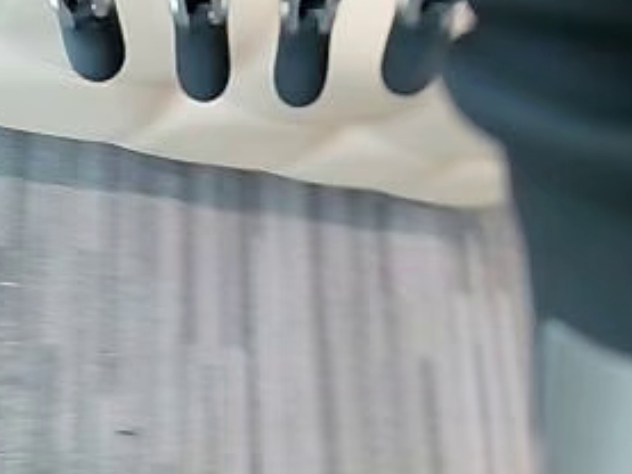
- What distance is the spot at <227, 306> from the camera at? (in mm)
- Around 785 millimeters.
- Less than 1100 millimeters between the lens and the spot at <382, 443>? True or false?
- True.
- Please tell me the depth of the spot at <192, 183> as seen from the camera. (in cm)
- Around 78.1 centimeters.
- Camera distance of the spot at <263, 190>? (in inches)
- Around 33.1 inches.
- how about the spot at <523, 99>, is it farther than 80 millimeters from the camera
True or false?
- False.
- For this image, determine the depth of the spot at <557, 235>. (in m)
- Around 0.064 meters.
